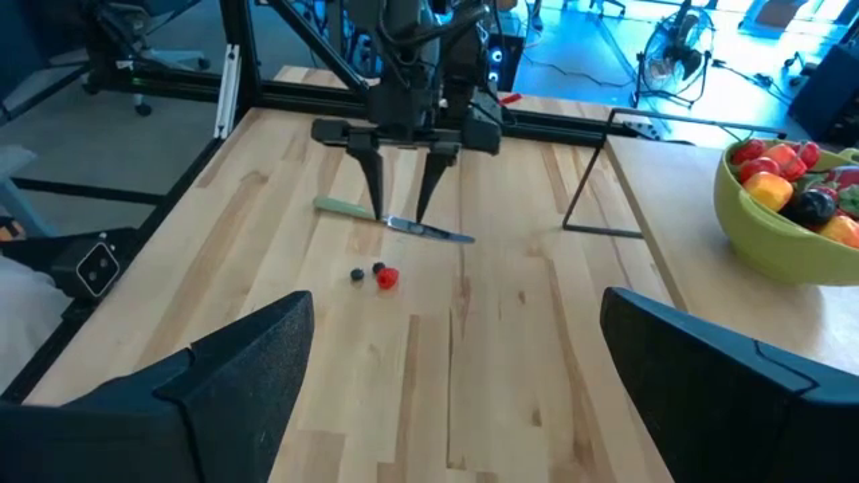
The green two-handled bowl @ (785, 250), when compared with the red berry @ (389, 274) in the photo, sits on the right.
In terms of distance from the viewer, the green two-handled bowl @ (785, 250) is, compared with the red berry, closer.
